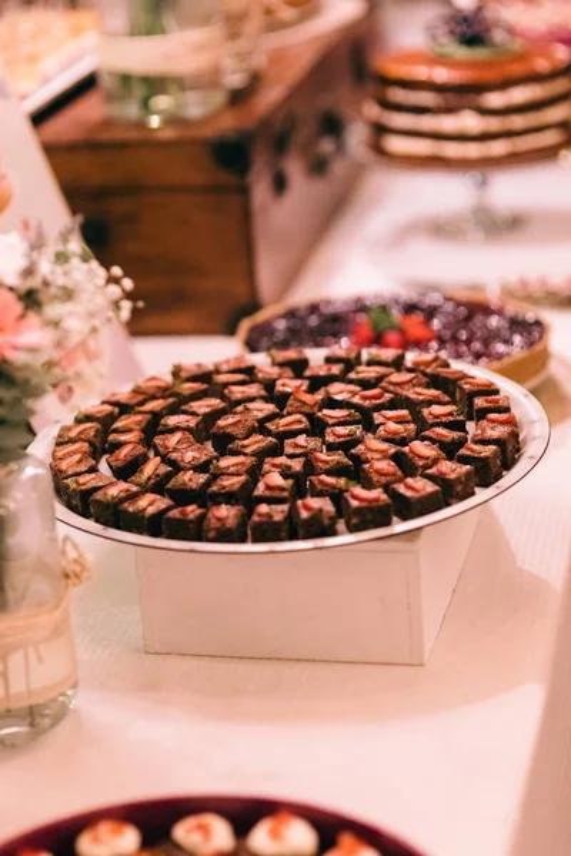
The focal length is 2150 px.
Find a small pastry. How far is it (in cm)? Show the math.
Location: (204, 835)
Edge pixels: (170, 831), (234, 838)
Apparent size = sqrt((234 - 170)^2 + (838 - 831)^2) = 64 px
Physical size: about 3.6 cm
Depth = focal length * physical size / apparent size = 2150 * 3.6 / 64 = 120.9 cm
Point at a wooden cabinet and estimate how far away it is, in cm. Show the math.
Location: (219, 187)
Edge pixels: (99, 256), (361, 96)
Apparent size = sqrt((361 - 99)^2 + (256 - 96)^2) = 307 px
Physical size: about 32.1 cm
Depth = focal length * physical size / apparent size = 2150 * 32.1 / 307 = 224.8 cm
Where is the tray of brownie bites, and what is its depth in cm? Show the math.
Location: (291, 448)
Edge pixels: (52, 470), (548, 427)
Apparent size = sqrt((548 - 52)^2 + (470 - 427)^2) = 498 px
Physical size: about 35.4 cm
Depth = focal length * physical size / apparent size = 2150 * 35.4 / 498 = 152.8 cm
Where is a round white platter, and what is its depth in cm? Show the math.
Location: (518, 472)
Edge pixels: (60, 520), (548, 442)
Apparent size = sqrt((548 - 60)^2 + (520 - 442)^2) = 494 px
Physical size: about 35.2 cm
Depth = focal length * physical size / apparent size = 2150 * 35.2 / 494 = 153.2 cm
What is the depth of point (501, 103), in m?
2.345
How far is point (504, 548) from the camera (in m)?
1.621
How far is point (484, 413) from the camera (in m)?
1.570
